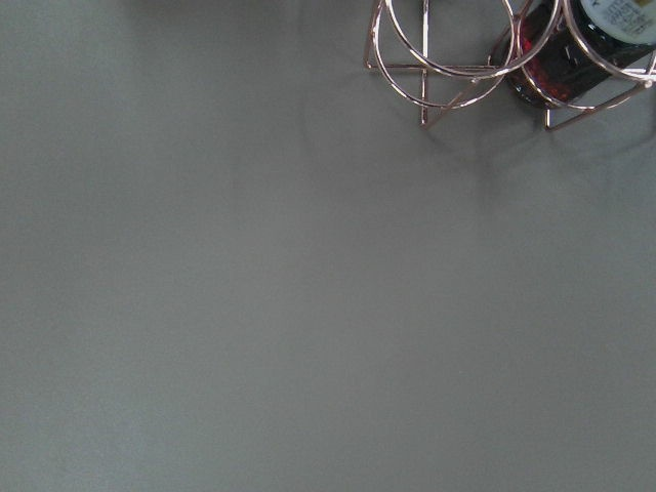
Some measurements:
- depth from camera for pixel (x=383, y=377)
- around 35.5cm
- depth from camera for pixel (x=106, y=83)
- around 34.6cm
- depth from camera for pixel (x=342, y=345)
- around 35.4cm
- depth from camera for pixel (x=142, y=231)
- around 35.0cm
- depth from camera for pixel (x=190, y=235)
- around 35.0cm
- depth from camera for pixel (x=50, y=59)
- around 34.6cm
